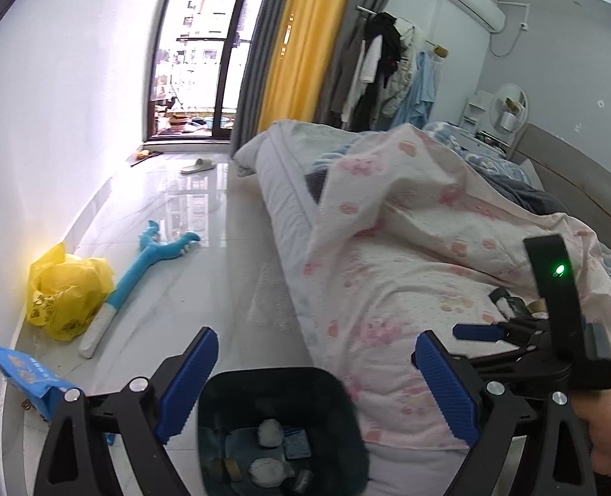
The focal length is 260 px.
Is the surface at x=446, y=456 out past 8 cm from the camera?
Answer:
Yes
I want the one farther from the camera, the surface at x=529, y=305 or the surface at x=287, y=104.
Answer:
The surface at x=287, y=104
Say the depth of the surface at x=195, y=226.
Answer:
108.5 cm
Measure how far the surface at x=195, y=226 and the surface at x=241, y=305 are from each other.
Answer:
48.2 cm
Estimate the true distance between the surface at x=287, y=104 and the surface at x=529, y=305.
Answer:
183.6 cm
Of the surface at x=241, y=305 and the surface at x=253, y=56, is the latter farther from the camera?
Answer:
Yes
please estimate depth for the surface at x=111, y=293
Answer:
64.6 cm
Kindly provide the distance between the surface at x=446, y=456 and the surface at x=253, y=56.
Answer:
199.4 cm
